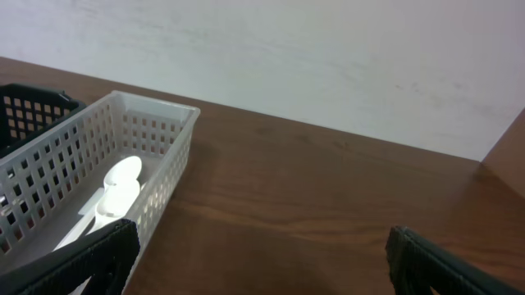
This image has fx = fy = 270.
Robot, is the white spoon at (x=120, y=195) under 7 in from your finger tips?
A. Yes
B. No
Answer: B
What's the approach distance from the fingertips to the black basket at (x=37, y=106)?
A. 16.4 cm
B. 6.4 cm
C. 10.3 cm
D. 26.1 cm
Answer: D
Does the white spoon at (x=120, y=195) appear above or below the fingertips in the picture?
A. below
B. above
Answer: B
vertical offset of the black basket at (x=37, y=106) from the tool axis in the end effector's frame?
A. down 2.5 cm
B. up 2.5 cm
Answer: A
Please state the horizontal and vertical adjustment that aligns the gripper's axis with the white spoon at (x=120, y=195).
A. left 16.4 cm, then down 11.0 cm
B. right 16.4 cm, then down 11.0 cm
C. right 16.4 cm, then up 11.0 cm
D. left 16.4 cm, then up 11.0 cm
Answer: A
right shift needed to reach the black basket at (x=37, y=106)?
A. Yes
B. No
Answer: B
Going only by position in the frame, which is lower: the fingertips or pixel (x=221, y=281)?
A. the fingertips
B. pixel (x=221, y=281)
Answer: B
